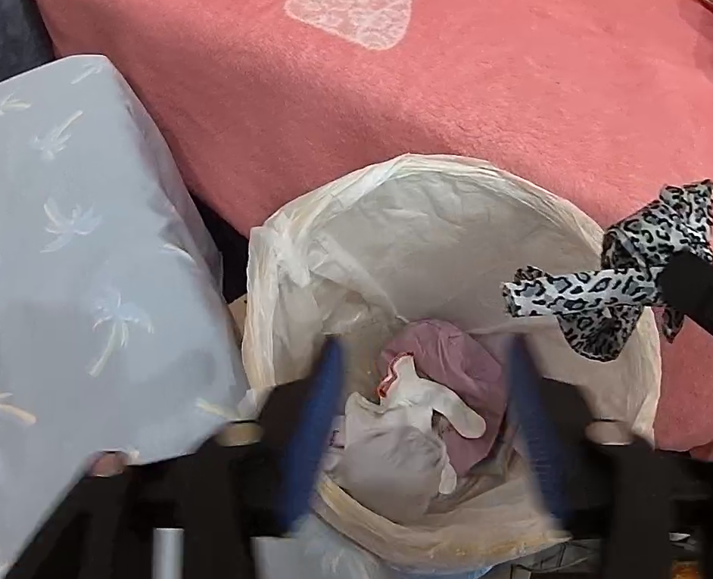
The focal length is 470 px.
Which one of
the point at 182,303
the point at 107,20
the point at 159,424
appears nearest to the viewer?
the point at 159,424

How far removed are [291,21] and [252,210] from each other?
0.19 meters

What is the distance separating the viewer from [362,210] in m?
0.30

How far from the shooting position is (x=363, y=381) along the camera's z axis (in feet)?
1.36

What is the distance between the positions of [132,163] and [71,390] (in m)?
0.16

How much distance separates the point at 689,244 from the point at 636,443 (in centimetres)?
9.8

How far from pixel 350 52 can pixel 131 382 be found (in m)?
0.27

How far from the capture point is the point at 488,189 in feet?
1.01

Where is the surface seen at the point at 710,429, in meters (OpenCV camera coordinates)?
(0.341, 0.156, 0.350)

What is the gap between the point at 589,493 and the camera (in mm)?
61

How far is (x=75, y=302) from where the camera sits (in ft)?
0.77

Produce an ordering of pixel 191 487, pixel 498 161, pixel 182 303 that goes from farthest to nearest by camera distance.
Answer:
pixel 498 161, pixel 182 303, pixel 191 487

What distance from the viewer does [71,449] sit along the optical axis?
0.19 m

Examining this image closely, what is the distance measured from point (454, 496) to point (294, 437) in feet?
1.00

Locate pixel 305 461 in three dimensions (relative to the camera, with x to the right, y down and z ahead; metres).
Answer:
(-0.010, 0.032, 0.083)

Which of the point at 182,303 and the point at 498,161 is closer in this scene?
the point at 182,303

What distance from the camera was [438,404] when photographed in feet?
1.25

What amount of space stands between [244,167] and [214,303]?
0.659 feet

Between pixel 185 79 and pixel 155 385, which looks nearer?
pixel 155 385

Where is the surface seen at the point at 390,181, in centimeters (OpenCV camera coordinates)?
(2.1, -7.0, 29.5)

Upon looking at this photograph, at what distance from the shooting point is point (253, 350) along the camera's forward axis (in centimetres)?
21.8

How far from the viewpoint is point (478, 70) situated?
330 millimetres

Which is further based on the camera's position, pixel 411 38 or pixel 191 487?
pixel 411 38
